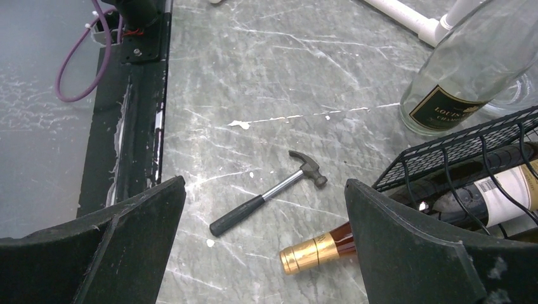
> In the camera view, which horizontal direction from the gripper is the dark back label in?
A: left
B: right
B
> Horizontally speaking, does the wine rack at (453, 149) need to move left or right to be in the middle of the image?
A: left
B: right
A
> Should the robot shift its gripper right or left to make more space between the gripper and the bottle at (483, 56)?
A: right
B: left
B
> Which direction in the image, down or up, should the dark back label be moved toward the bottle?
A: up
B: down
A
